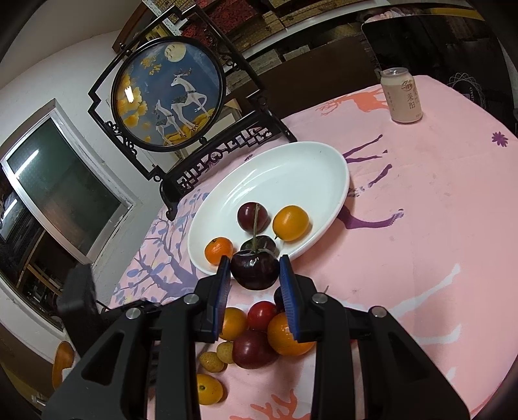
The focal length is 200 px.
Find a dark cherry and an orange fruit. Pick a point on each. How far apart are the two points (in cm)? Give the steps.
Dark cherry: pixel (254, 268), depth ≈ 11.0 cm
Orange fruit: pixel (281, 340), depth ≈ 12.5 cm
Gap across the image ≈ 6.6 cm
Depth gap = 12.5 - 11.0 = 1.5 cm
Total distance = √(gap across the image² + depth gap²) = √(6.6² + 1.5²) = 6.8 cm
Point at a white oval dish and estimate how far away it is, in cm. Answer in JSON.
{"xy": [306, 175], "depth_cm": 29.3}
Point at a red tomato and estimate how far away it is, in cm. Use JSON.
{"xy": [261, 312], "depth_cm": 15.9}
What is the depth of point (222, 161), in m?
0.579
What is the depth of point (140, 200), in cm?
125.1
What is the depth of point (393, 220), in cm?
16.7
